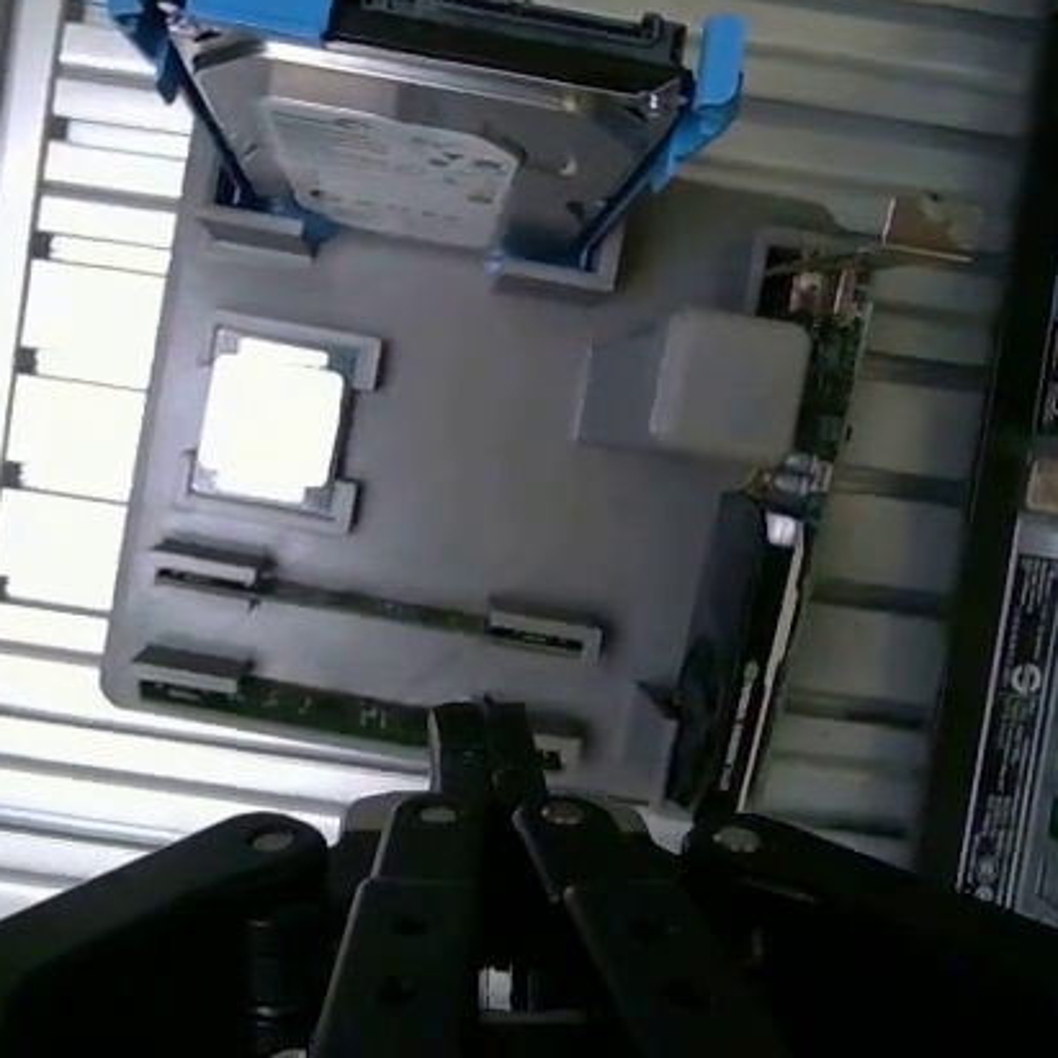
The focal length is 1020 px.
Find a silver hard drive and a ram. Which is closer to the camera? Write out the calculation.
Silver hard drive: at (402, 132), depth ~ 22.2 cm
Ram: at (310, 706), depth ~ 32.9 cm
Compare the depths: 22.2 < 32.9
Closer: silver hard drive
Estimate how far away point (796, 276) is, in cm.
28.7
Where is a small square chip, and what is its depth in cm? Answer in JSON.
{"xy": [276, 428], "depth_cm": 32.4}
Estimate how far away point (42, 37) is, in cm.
34.2
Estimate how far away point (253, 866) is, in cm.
9.9
